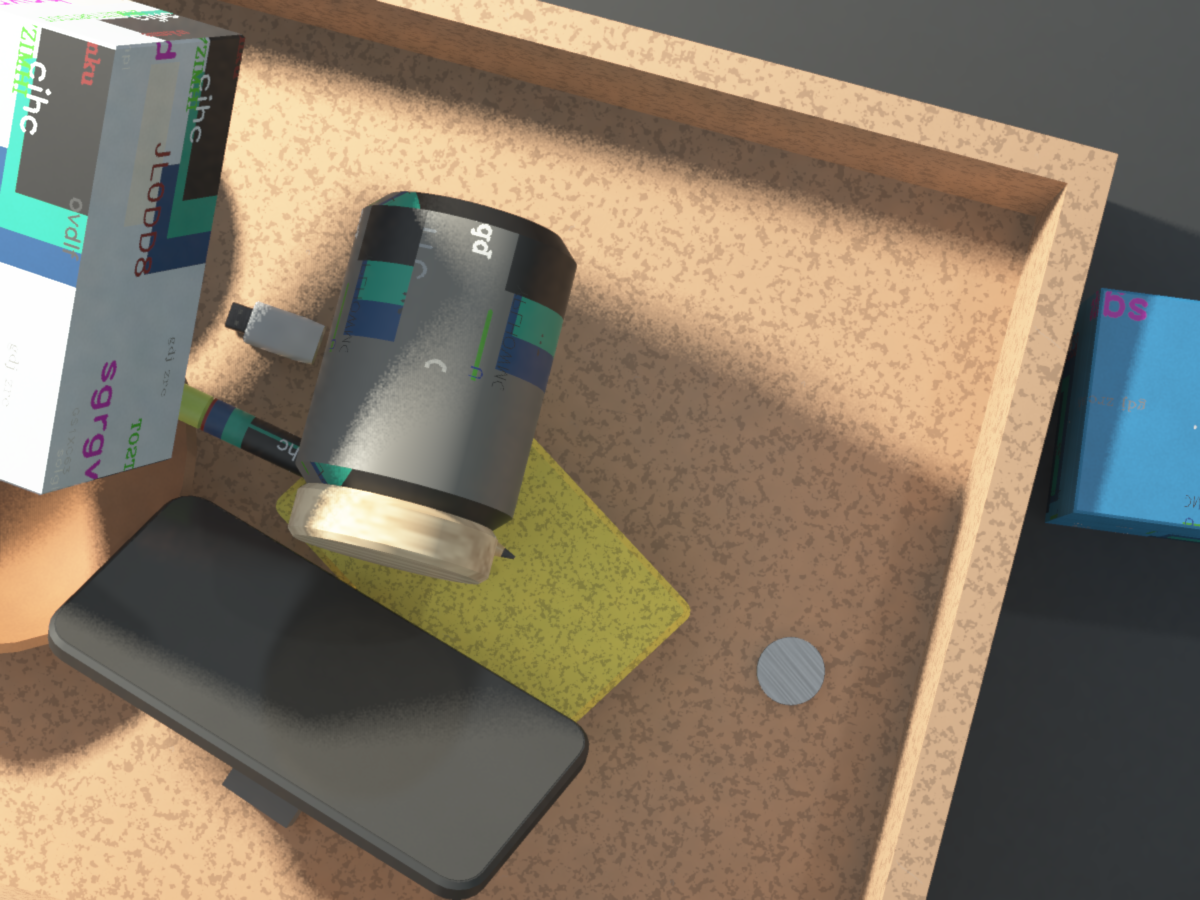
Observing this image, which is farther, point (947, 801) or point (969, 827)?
point (969, 827)

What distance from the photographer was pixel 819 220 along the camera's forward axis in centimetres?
107.3

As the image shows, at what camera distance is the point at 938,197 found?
3.522 ft

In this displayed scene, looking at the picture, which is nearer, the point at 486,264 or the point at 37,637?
the point at 486,264

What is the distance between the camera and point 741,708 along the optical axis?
1063 mm

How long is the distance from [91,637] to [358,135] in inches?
7.17

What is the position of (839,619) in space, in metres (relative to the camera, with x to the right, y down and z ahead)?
(0.073, 0.051, 1.065)

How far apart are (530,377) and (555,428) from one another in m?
0.090

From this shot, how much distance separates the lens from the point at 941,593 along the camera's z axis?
3.461 ft

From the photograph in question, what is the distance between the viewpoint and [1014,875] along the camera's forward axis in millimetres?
1063

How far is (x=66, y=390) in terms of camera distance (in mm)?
937

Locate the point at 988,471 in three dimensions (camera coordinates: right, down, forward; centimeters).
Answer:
(11.2, 0.6, 101.0)

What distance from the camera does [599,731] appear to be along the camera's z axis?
3.486 feet

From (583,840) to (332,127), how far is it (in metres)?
0.230

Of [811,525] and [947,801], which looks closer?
[947,801]

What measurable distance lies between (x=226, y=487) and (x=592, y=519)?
11.6cm

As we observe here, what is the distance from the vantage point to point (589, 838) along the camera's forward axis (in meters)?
1.060
